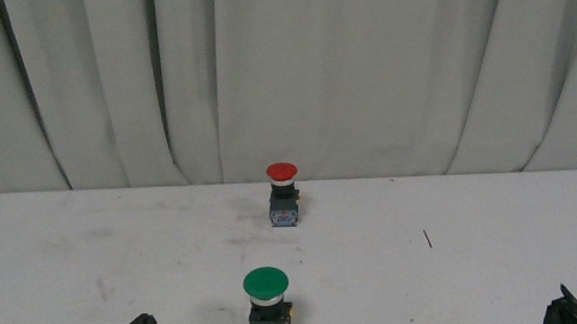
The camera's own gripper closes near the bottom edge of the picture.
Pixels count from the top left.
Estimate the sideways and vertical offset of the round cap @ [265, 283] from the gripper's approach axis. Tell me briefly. It's 33 millimeters to the left and 185 millimeters down.
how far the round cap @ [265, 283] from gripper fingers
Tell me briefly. 305 millimeters away.
